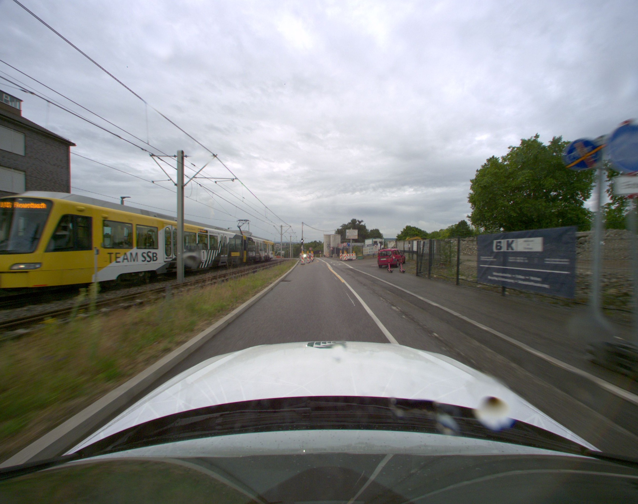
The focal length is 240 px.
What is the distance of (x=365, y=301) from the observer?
7429 millimetres

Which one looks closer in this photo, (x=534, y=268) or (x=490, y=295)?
(x=534, y=268)

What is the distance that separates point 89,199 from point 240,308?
8486mm

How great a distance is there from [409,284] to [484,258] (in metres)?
3.08

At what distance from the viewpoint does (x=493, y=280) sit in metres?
8.23

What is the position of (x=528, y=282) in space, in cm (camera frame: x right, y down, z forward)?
(592, 92, 688)

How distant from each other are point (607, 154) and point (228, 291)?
27.3 ft

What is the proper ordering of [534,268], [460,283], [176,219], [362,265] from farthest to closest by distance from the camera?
[362,265] > [176,219] > [460,283] > [534,268]

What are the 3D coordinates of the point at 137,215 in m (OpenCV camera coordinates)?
(-8.94, -1.68, 11.49)

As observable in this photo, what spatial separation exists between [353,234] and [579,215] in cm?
4626

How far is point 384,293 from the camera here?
351 inches

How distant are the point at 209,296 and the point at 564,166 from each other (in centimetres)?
748

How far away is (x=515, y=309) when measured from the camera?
6164 mm

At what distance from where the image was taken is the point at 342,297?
8120 millimetres

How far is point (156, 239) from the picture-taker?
13.0m

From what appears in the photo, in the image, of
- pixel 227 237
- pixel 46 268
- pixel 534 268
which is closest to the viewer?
pixel 534 268

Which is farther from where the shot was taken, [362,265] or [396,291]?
[362,265]

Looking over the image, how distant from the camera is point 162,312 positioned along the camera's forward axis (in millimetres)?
4814

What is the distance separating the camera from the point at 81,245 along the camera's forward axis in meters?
8.92

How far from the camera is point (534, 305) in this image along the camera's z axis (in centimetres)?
650

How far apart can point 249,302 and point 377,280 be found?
25.5 feet

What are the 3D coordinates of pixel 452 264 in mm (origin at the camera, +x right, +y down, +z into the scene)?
(9897, 1062, 18335)

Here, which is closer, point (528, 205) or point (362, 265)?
point (362, 265)
